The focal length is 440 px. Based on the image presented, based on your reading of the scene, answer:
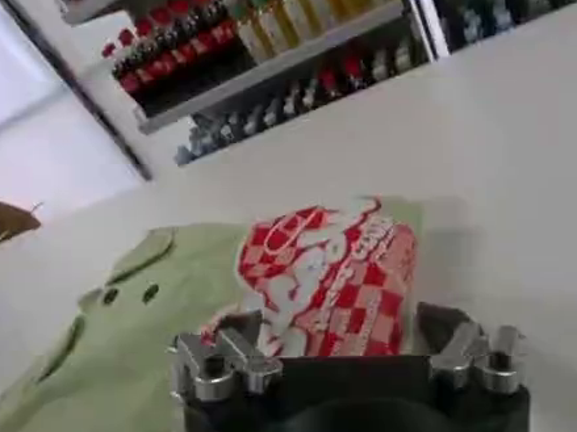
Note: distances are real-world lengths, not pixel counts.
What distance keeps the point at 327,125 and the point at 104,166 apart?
2145 mm

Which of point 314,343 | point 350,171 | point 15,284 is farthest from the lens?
point 15,284

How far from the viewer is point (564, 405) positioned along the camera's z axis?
0.496 feet

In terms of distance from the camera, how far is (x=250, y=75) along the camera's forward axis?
1.248m

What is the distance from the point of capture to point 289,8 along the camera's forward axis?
1154 mm

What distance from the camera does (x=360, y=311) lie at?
0.210m

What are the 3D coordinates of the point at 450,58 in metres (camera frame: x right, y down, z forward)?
(0.175, -0.170, 0.458)

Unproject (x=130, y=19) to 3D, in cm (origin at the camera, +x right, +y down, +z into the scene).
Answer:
(-55.0, -69.3, 160.9)

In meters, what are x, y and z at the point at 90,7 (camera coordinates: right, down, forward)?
(-0.546, -0.579, 1.279)

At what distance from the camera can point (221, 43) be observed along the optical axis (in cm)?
124.9

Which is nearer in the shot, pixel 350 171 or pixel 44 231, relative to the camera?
pixel 350 171

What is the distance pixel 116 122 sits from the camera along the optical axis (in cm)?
222.6

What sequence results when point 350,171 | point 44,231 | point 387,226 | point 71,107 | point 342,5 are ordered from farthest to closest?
point 71,107, point 342,5, point 44,231, point 350,171, point 387,226

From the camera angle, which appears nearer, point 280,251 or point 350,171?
point 280,251

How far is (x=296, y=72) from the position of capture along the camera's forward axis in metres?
1.467

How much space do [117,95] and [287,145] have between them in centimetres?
187.3

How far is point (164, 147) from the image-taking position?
2248 millimetres

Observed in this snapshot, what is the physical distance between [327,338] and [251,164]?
33.2 cm

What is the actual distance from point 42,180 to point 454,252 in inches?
106.24

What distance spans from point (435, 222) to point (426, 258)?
0.031 metres

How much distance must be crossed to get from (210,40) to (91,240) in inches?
33.25

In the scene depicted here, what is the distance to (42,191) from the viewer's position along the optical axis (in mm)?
2567

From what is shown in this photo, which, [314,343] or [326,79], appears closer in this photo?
[314,343]
